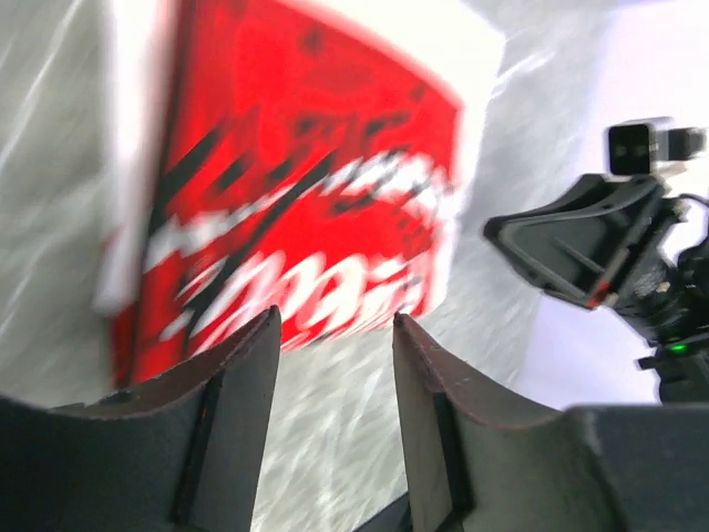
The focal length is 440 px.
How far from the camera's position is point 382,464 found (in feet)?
1.340

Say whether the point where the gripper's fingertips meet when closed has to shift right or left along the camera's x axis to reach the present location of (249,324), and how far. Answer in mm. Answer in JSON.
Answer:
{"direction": "left", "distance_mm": 25}

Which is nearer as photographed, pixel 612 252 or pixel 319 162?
pixel 319 162

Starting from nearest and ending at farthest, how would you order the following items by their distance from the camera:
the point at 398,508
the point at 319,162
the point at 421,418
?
the point at 421,418
the point at 319,162
the point at 398,508

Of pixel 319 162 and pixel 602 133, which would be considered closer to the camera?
pixel 319 162

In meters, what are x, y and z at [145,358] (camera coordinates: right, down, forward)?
(-0.086, 0.037, 0.179)

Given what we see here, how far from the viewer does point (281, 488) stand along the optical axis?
0.963 feet

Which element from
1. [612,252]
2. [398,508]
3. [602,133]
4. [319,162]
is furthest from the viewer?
[602,133]

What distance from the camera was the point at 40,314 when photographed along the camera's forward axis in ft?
0.511

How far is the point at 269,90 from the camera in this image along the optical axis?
19.0 centimetres

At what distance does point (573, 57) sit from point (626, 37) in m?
0.217

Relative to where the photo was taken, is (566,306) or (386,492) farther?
(566,306)

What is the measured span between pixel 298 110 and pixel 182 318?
0.355ft

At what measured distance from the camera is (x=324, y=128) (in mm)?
216

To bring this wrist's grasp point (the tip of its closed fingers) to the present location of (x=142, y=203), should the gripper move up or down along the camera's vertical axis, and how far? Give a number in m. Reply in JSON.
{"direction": "up", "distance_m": 0.044}

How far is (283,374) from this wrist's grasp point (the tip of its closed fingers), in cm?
13.2

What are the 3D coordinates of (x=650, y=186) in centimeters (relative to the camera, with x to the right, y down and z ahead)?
(20.1, -5.5, 28.9)

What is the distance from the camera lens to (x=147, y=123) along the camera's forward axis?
0.169 metres

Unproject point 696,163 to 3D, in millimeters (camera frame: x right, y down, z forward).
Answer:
(255, -78, 318)

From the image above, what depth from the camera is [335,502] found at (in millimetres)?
356

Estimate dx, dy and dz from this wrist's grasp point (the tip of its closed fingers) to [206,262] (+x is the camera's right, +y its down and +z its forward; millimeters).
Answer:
(-57, -21, 37)

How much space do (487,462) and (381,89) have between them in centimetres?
23.3

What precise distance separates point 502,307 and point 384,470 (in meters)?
0.275

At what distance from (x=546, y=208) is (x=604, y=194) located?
55 mm

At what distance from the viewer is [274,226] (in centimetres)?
20.7

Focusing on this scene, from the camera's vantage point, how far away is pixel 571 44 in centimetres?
55.1
